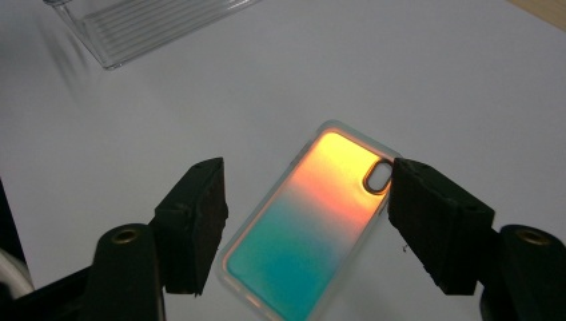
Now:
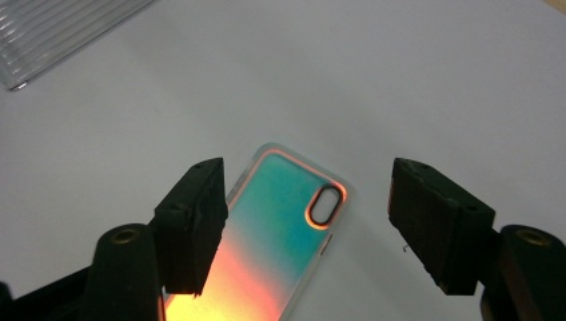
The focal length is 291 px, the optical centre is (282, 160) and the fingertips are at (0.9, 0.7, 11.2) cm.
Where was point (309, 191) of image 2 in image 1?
[364, 165]
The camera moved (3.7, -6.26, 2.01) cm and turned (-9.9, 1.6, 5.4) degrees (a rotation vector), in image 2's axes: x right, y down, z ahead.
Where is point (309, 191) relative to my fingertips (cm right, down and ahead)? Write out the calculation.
Same point in image 1: (364, 165)
Lens distortion: small
Corrected for the turn = (364, 165) rotated by (9.9, -1.6, -5.4) degrees = (354, 107)
Disparity in y = 107 - 191 = -84 px
Pixels from centre = 107 - 160 = -53 px
Depth = (focal length × move down - pixels from centre × move ahead) / disparity = (291 × (-6.26) - (-53) × 2.01) / (-84) = (-1821.66 - (-106.53)) / (-84) = -1715.13 / (-84) = 20.4 cm
Right of the camera = (x - centre x) × depth / focal length = (309 - 282) × 20.4 / 291 = 1.9 cm
Down from the camera = (y - centre y) × depth / focal length = (191 - 160) × 20.4 / 291 = 2.2 cm
Offset = (right, down, depth) - fingertips = (1.9, 2.2, 20.4) - (0.9, 0.7, 11.2) = (1.0, 1.5, 9.2) cm
Between the fingers? no
